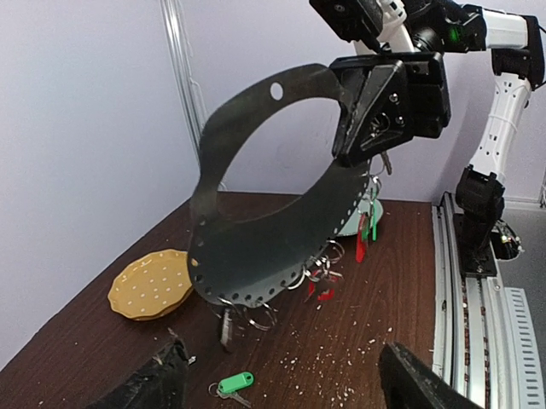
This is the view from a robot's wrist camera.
Nearer to camera: the spot at pixel <327, 307>, or the spot at pixel <223, 379>?
spot at pixel <223, 379>
Depth to the spot at pixel <498, 16>, please. Use millimeters. Number only.
252
How far would I have to move to get from the spot at pixel <482, 377> to the spot at pixel <282, 359> in a straight line in millimeters? Number only.
271
Could you estimate how much farther the spot at pixel <282, 359> is from the camera than the spot at pixel <397, 14> in millimeters? Number only.
196
If you stretched a string from the spot at pixel <397, 14> straight to the spot at pixel <223, 379>, how long would it be in millimeters? Number only.
435
How far back from the lens is the spot at pixel <55, 353> in millimeters? Number only.
379
how far is it the spot at pixel <55, 353> to the spot at pixel <498, 16>
Use millimeters. Number only.
908
